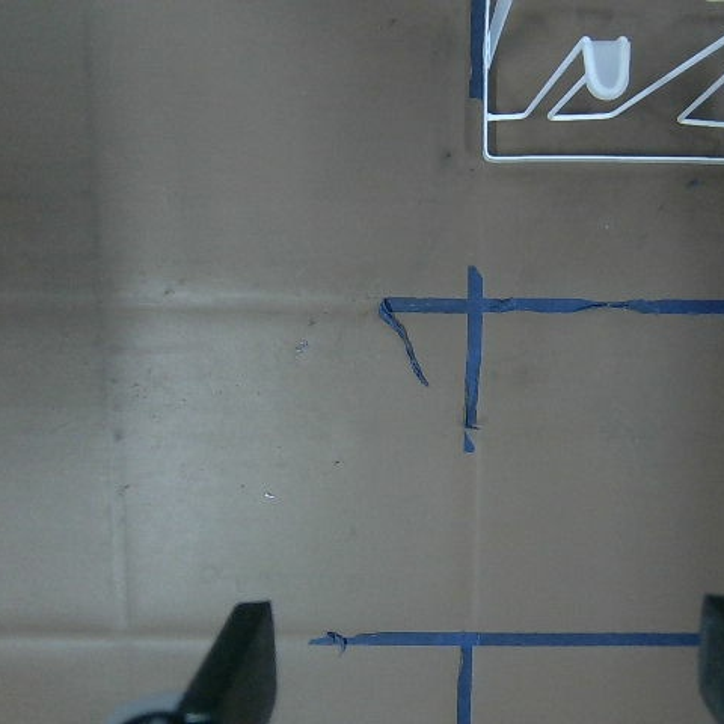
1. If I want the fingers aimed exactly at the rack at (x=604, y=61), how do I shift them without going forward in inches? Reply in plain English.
Getting the TCP in line with the rack at (x=604, y=61) takes 2.5 inches right and 6.9 inches up.
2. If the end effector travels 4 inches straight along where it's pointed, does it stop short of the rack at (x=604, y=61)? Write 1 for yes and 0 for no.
1
